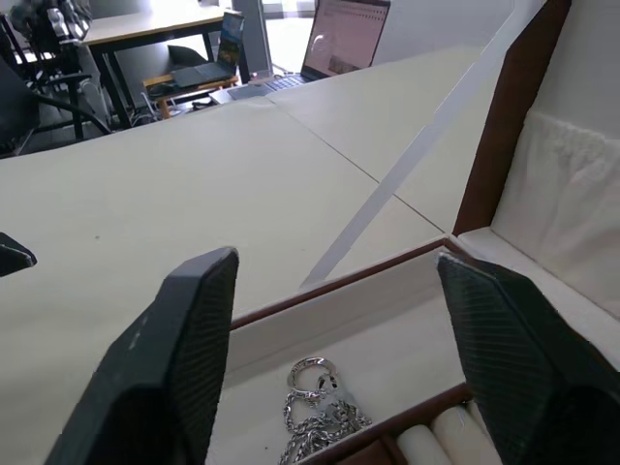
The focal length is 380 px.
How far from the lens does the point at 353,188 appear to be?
1.102 feet

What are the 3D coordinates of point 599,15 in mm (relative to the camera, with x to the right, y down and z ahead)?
(102, -76, 131)

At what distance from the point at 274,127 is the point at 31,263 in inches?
14.22

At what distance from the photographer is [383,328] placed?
16.6 centimetres

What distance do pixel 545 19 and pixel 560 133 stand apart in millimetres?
44

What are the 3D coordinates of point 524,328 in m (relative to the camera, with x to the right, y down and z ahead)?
(0.037, 0.017, 0.064)

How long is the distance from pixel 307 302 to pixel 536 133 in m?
0.12

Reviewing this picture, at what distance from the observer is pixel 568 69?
14.5cm

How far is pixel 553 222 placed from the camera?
0.16 metres

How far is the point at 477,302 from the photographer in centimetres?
8.1

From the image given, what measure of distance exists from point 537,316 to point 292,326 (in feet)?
0.36

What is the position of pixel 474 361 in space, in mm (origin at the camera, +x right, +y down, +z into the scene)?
(36, 29, 82)

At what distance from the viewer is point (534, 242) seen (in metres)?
0.17

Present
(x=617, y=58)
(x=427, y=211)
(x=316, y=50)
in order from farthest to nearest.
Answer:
1. (x=316, y=50)
2. (x=427, y=211)
3. (x=617, y=58)

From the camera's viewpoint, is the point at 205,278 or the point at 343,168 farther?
the point at 343,168

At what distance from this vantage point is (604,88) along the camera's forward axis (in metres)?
0.14

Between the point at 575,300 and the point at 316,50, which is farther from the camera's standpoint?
the point at 316,50

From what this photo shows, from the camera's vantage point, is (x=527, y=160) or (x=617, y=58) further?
(x=527, y=160)

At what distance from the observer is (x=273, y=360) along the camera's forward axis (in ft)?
0.52

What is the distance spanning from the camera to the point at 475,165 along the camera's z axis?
6.54 inches

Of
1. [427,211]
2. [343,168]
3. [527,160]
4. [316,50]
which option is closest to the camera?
[527,160]

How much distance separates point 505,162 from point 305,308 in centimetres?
11.0
